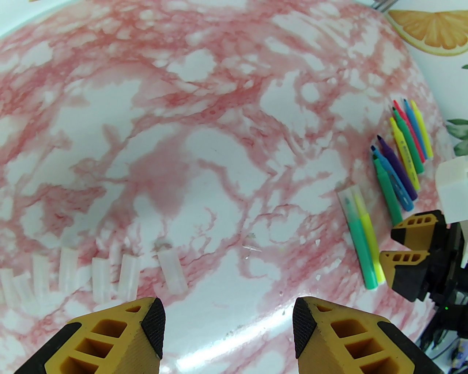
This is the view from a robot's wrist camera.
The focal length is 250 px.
In the image from the wrist camera, what shift lines the gripper up on the yellow pen near column 399, row 137?
=> Go 0.273 m right and 0.016 m up.
Looking at this frame, how far are the fingertips from the blue pen near column 402, row 194?
=> About 0.309 m from the blue pen near column 402, row 194.
How far does the TCP still need to travel forward to reach the level of the yellow pen near column 399, row 137?
=> 0.227 m along the approach axis.
Fingertips to the teal-green plastic marker near column 346, row 199, what's the distance?
=> It measures 0.210 m.
